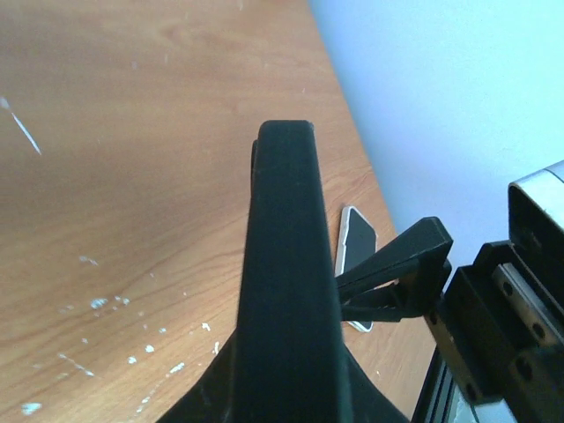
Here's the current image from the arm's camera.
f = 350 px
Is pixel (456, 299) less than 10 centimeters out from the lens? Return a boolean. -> false
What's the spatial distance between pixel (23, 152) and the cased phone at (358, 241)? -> 36.0 centimeters
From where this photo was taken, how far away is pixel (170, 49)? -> 30.1 centimeters
